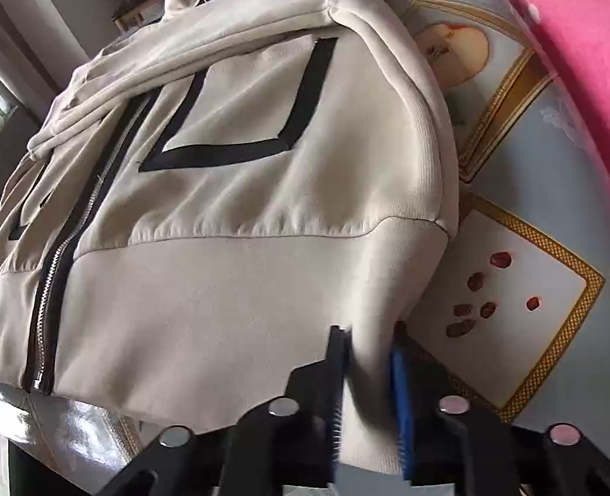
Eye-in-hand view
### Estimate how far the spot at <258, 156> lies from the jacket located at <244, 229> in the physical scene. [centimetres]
4.6

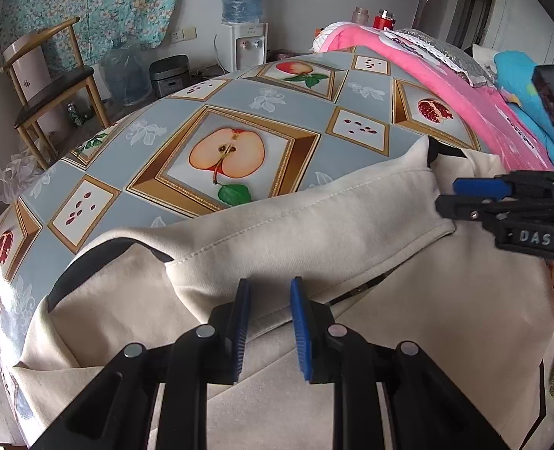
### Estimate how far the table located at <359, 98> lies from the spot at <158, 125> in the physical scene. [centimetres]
25.5

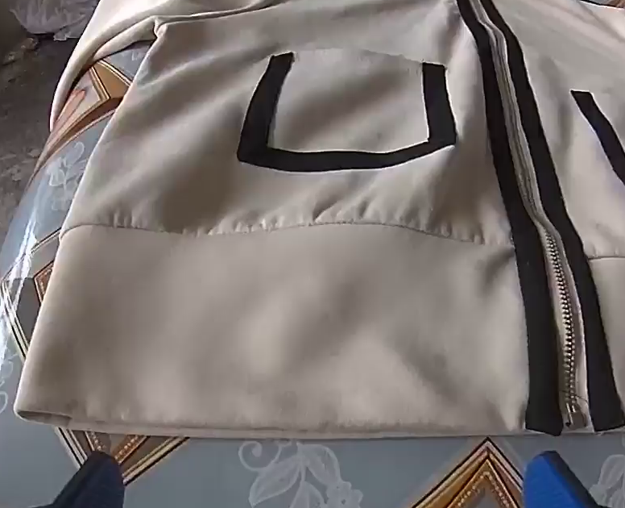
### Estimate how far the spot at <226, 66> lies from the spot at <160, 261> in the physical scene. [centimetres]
16.8

